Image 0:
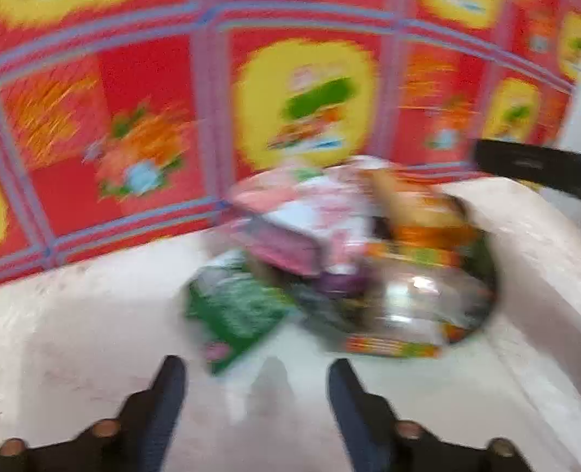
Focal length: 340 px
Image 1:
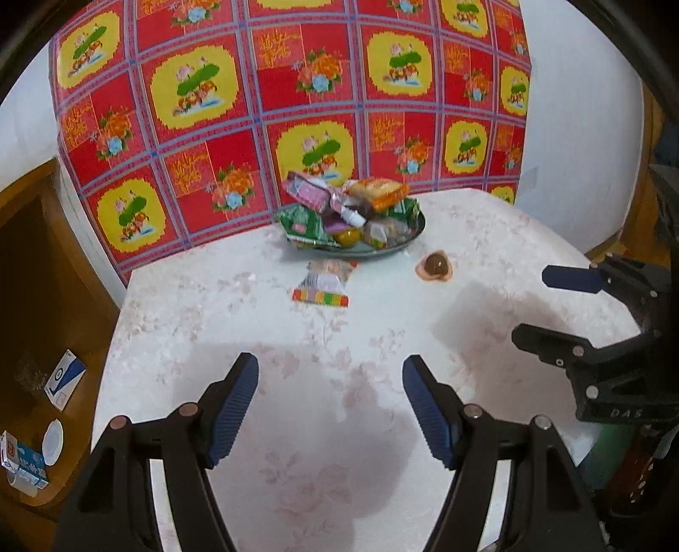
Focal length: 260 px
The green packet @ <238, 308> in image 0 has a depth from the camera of 154 mm.
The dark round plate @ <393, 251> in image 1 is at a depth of 282 mm.
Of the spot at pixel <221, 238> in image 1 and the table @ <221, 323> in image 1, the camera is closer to the table @ <221, 323> in image 1.
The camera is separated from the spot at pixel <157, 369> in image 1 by 190 mm.
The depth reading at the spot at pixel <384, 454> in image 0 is 65 mm.
